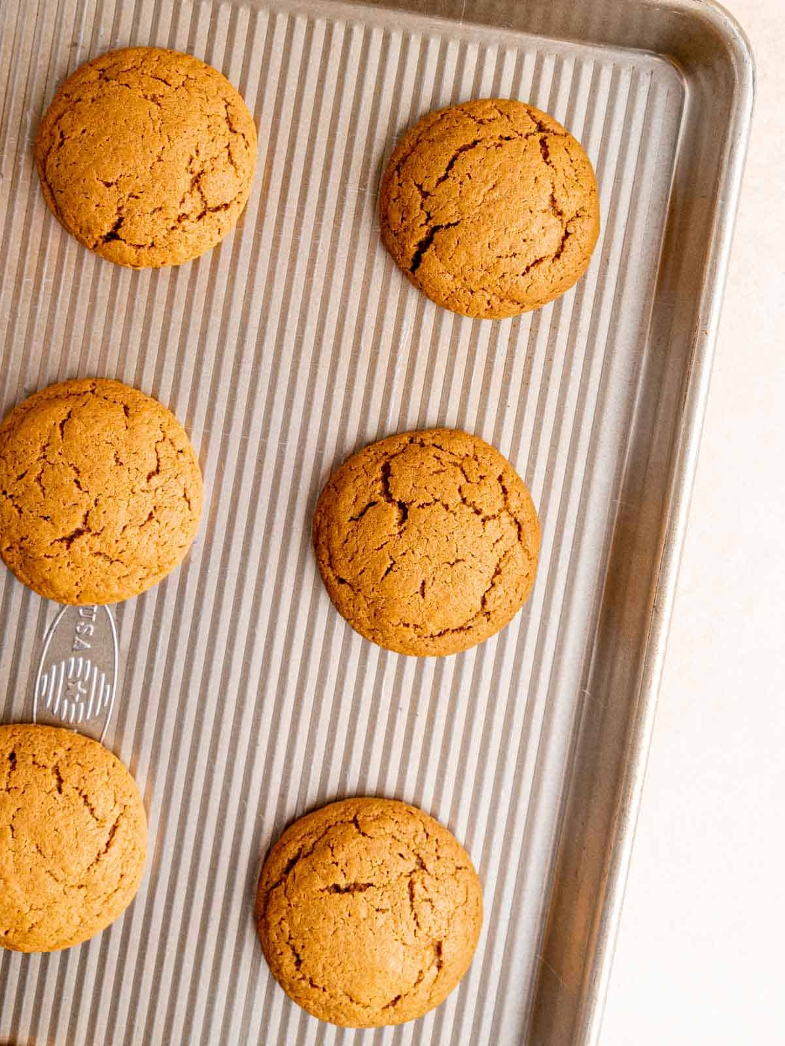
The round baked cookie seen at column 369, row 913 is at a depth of 0.39 metres.
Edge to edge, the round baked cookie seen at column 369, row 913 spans 0.07 metres.
